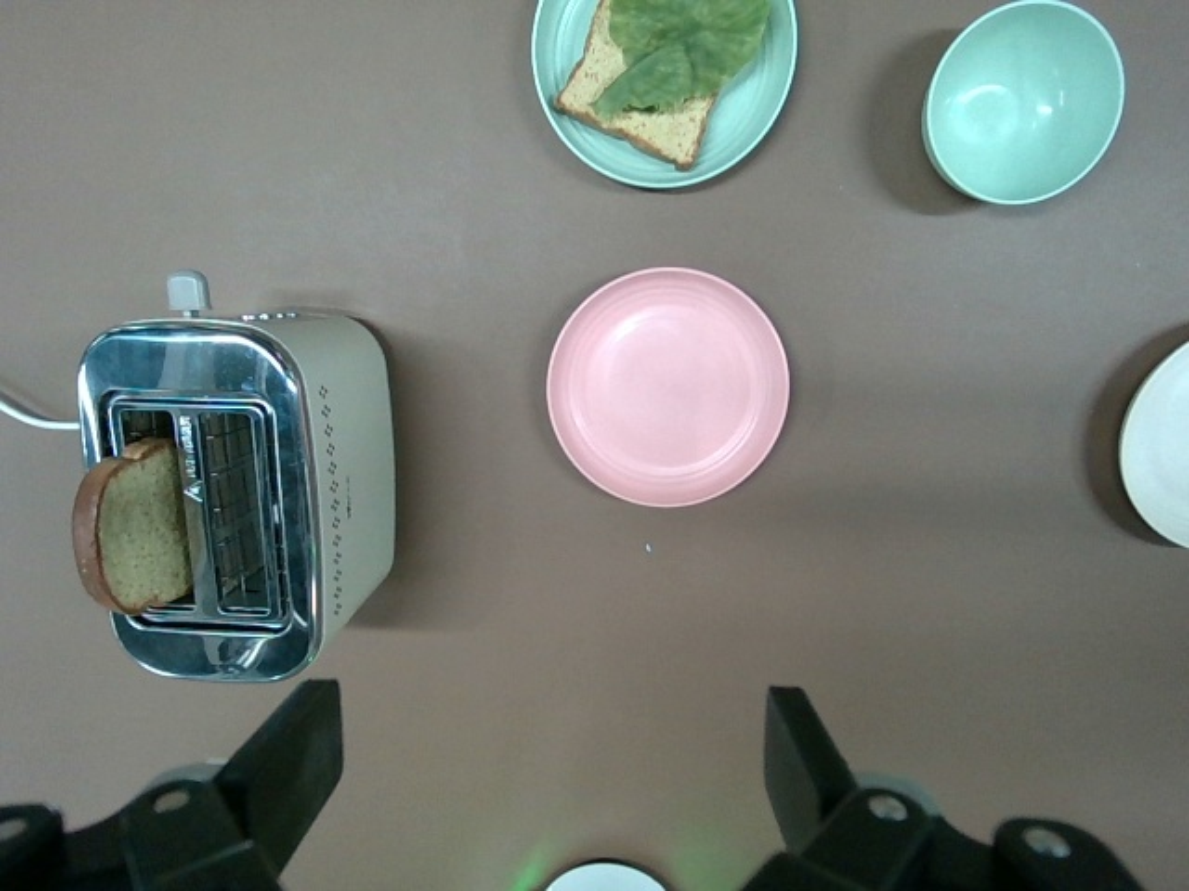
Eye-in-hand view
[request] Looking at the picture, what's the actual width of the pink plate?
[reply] Approximately 0.203 m
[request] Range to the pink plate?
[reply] Approximately 0.615 m
